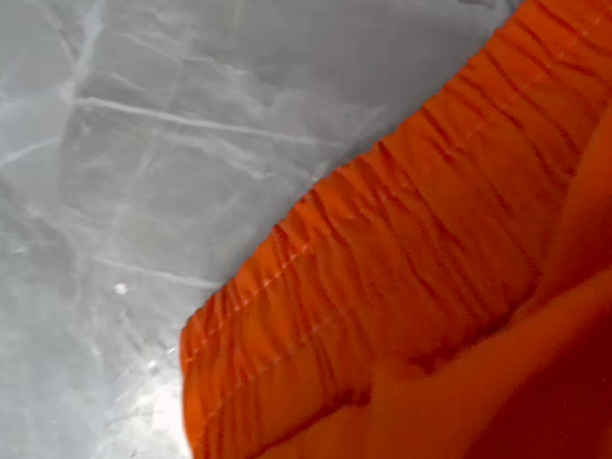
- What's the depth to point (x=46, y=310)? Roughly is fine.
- 140 mm
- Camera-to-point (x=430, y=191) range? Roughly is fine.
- 110 mm
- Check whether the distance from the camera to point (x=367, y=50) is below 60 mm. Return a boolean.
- false
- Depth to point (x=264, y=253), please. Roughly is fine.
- 124 mm
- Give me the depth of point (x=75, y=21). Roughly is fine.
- 134 mm
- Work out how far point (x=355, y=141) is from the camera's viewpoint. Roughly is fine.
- 125 mm
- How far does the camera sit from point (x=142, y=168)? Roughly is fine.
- 133 mm
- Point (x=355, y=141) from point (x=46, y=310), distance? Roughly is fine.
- 98 mm
